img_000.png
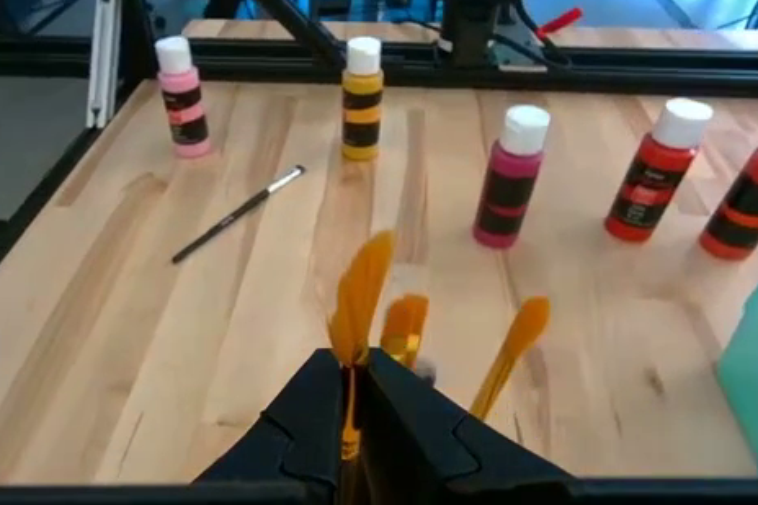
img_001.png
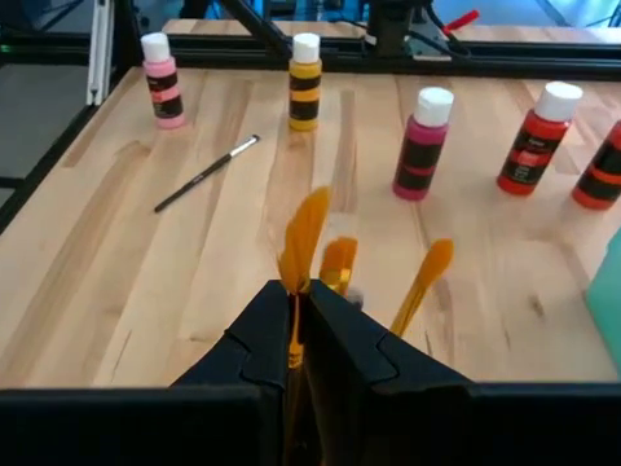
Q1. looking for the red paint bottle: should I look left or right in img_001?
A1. right

